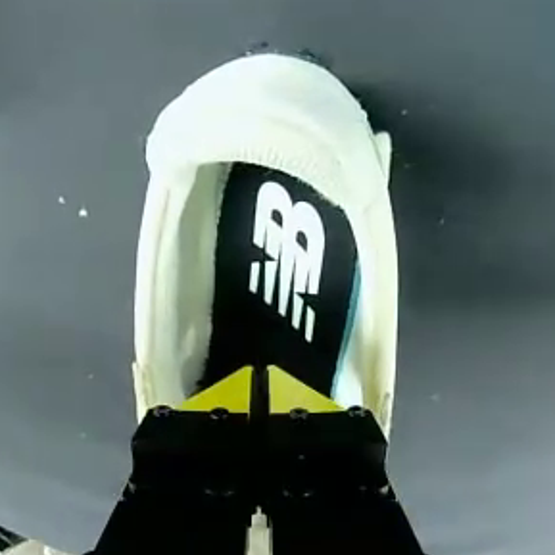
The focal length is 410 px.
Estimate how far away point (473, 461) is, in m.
0.21
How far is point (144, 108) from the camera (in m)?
0.18
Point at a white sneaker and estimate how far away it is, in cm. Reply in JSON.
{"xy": [265, 262], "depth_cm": 15.5}
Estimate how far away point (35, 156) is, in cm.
19.4
